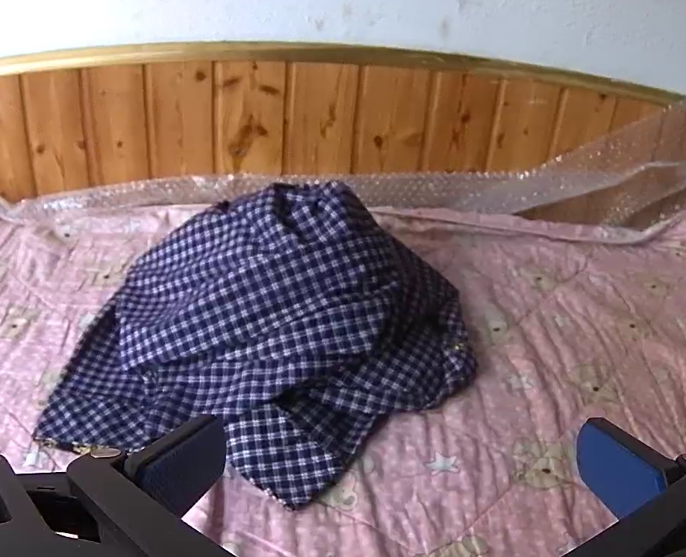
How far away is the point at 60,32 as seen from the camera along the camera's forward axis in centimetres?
60.0

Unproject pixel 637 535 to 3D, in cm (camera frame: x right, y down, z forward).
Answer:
(4.2, 3.6, 6.5)

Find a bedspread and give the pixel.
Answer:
(576, 332)

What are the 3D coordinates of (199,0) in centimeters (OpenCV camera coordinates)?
(-17.6, -33.3, 59.1)

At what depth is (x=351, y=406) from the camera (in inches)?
17.88

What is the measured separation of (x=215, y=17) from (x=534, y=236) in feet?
1.636

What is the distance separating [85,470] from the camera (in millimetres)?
88

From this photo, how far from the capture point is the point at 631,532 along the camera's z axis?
66 millimetres

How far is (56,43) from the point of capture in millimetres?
606

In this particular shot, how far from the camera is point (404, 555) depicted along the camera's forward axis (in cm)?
36.2

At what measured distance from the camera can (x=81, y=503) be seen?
8.3 centimetres

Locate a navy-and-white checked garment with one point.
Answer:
(272, 332)

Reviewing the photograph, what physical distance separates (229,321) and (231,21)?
372 millimetres

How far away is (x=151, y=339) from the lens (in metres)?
0.465
